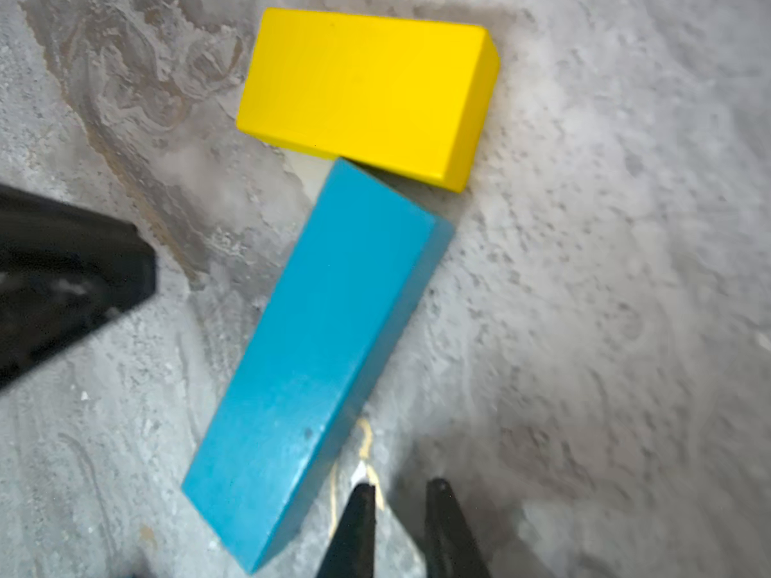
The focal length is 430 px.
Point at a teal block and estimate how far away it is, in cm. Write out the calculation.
Location: (372, 244)
Opposite edges: (218, 535), (396, 193)
Apparent size = √((396 - 218)² + (535 - 193)²) = 386 px
Real size ≈ 8.6 cm
Distance from the camera = focal length × real size / apparent size = 430 × 8.6 / 386 = 9.6 cm
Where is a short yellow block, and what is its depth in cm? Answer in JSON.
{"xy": [372, 89], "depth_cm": 9.3}
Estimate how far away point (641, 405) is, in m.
0.083
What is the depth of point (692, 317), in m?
0.080
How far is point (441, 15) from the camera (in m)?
0.105
